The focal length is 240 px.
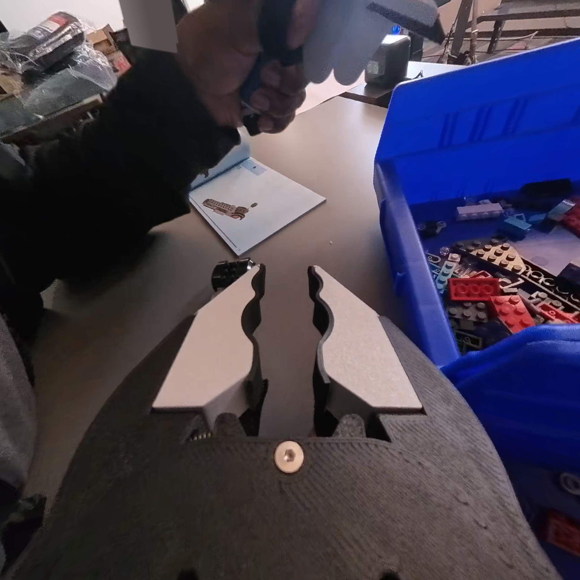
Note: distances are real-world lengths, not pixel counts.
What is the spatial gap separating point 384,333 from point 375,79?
0.567 metres

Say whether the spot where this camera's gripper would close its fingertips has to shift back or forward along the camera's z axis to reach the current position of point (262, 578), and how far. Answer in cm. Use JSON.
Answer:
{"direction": "back", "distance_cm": 11.6}

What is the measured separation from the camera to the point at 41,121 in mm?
1256

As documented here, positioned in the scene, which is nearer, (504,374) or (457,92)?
(504,374)

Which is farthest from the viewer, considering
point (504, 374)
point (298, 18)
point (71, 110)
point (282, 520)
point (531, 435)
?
point (71, 110)

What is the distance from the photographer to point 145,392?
0.066m

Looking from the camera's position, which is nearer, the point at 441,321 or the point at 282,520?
the point at 282,520

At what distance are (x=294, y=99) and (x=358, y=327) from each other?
215 millimetres

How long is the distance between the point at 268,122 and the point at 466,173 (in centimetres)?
18.7

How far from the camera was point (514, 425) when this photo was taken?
0.301ft

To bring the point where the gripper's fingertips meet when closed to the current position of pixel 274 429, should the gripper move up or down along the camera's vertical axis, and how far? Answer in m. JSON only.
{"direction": "down", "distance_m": 0.106}

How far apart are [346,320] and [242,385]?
45 mm

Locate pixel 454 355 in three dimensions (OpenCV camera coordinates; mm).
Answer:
(75, 30, 112)

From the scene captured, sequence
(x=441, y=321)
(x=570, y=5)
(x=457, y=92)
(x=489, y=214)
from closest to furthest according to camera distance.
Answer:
(x=441, y=321) < (x=457, y=92) < (x=489, y=214) < (x=570, y=5)

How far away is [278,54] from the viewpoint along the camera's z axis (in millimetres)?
164

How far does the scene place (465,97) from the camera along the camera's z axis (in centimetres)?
18.5

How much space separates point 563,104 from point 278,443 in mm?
299

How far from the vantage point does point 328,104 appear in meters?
0.468

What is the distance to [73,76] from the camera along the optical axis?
1.188m

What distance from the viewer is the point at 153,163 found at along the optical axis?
0.745ft

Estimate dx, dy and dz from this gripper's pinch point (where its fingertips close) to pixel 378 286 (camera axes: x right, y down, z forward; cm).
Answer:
(7.6, 1.2, 5.2)

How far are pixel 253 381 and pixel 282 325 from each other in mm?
131

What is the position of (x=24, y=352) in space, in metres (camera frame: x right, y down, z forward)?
(-0.247, 0.058, 0.227)

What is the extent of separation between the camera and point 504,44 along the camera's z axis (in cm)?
254.0

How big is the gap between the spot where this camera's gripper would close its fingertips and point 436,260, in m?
0.131

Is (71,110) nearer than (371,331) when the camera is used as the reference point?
No

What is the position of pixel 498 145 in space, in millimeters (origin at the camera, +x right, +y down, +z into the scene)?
(176, -122, 205)
